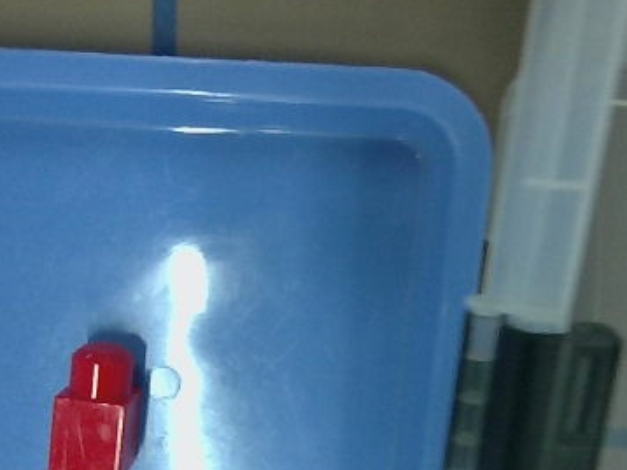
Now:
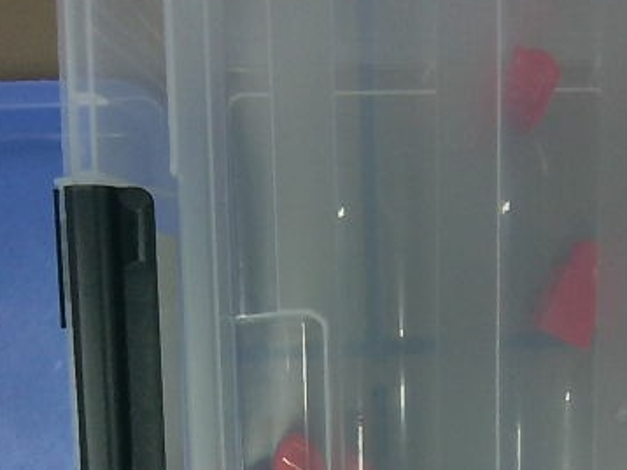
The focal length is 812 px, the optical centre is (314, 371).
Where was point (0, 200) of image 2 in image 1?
[224, 214]
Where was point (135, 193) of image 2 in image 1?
[599, 334]
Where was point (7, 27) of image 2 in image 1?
out of view
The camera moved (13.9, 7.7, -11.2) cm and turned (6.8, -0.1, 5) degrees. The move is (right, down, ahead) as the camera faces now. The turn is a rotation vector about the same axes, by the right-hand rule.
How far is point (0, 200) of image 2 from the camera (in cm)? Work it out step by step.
Match in image 1: (224, 214)
Lens distortion: small
Corrected for the turn = (224, 214) rotated by (-6.8, 0.1, -5) degrees = (218, 320)
Parallax in x = 218 - 0 = 218 px
Pixels from centre = 218 - 314 = -96 px
Depth = (focal length * move right - pixels from centre * move ahead) / parallax = (812 * 13.9 - (-96) * (-11.2)) / 218 = (11286.8 - 1075.2) / 218 = 10211.6 / 218 = 46.8 cm
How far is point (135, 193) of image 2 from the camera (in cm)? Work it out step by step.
Match in image 1: (599, 334)
Lens distortion: small
Corrected for the turn = (599, 334) rotated by (-6.8, 0.1, -5) degrees = (600, 406)
Parallax in x = 600 - 135 = 465 px
Pixels from centre = 600 - 314 = 286 px
Depth = (focal length * move right - pixels from centre * move ahead) / parallax = (812 * 13.9 - 286 * (-11.2)) / 465 = (11286.8 - (-3203.2)) / 465 = 14490 / 465 = 31.2 cm
